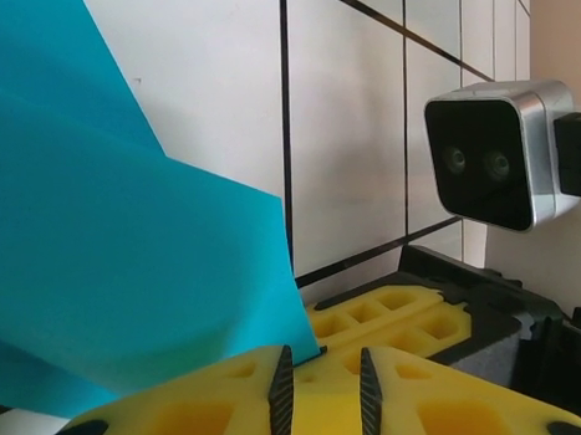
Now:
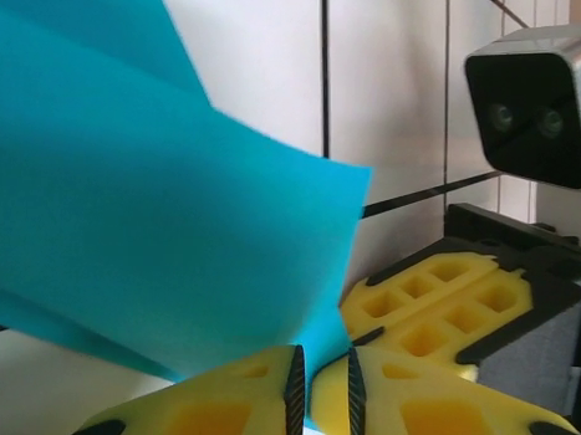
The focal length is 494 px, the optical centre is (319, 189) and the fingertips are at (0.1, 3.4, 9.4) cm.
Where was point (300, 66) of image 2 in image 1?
[262, 142]
